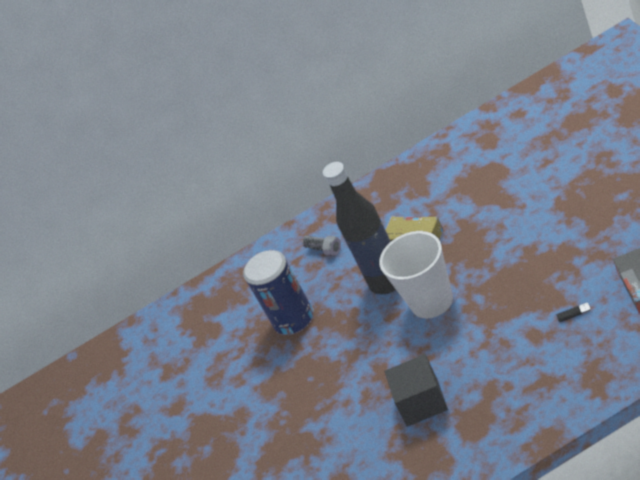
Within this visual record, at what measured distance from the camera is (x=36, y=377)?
2.294 meters

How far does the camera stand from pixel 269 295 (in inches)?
82.21

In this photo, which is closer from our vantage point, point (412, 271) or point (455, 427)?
point (455, 427)

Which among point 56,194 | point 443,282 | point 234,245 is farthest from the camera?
point 234,245

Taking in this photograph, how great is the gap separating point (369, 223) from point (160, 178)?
20.68 inches

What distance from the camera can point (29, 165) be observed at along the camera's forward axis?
233.2 centimetres

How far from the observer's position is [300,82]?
2448mm

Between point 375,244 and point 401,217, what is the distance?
139 millimetres

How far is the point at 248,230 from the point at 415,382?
728mm

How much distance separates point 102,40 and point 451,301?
69.1 centimetres

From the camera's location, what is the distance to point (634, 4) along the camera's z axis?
3.202 m

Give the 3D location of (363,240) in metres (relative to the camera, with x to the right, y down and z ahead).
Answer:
(0.062, 0.001, 2.062)

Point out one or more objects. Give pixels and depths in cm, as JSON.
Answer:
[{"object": "can", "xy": [278, 292], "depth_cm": 208.7}, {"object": "bolt", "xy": [323, 244], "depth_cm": 222.3}]

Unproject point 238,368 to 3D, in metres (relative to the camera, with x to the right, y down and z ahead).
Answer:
(-0.121, 0.191, 2.141)

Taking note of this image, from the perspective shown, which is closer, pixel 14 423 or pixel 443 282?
pixel 443 282

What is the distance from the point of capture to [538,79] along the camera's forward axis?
7.734 feet

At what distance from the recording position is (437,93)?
257.2 cm

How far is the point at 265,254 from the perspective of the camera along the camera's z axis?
2.108m
